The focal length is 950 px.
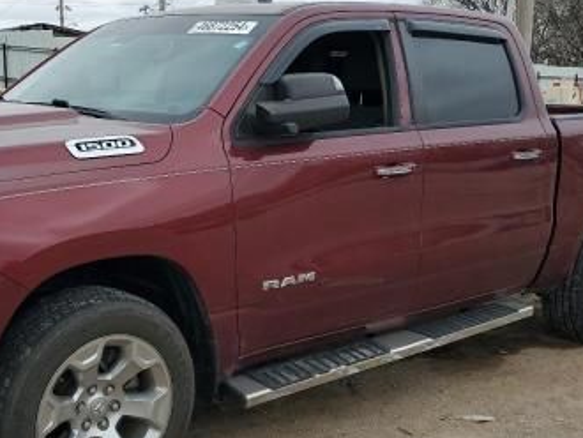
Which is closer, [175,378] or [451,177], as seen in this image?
[175,378]

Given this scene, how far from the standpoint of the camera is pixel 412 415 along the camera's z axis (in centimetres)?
469

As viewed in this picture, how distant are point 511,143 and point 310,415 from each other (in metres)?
1.75

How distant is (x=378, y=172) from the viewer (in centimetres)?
425

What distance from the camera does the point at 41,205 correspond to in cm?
312

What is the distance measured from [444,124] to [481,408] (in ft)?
4.74

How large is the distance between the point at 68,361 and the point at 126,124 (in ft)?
3.36

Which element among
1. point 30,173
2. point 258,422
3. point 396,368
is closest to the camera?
point 30,173

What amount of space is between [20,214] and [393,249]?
189 cm

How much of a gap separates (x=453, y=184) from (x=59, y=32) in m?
29.1

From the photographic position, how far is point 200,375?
388 cm

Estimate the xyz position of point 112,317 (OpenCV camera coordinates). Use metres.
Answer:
(-0.63, 0.35, 3.30)

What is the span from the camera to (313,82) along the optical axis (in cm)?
380

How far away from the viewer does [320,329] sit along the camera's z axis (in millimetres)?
4173

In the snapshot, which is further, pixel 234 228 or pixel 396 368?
pixel 396 368

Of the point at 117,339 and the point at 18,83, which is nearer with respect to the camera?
the point at 117,339

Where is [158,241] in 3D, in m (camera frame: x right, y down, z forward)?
(-0.49, 0.08, 3.43)

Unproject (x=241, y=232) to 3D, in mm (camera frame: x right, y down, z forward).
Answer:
(-199, 52, 3713)

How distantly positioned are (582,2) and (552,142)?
50.6m

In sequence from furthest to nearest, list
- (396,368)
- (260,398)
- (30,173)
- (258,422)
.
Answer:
(396,368), (258,422), (260,398), (30,173)

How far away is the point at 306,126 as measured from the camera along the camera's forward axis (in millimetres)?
3776

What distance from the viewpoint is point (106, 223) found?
3.27 m

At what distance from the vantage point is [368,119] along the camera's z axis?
14.6 ft
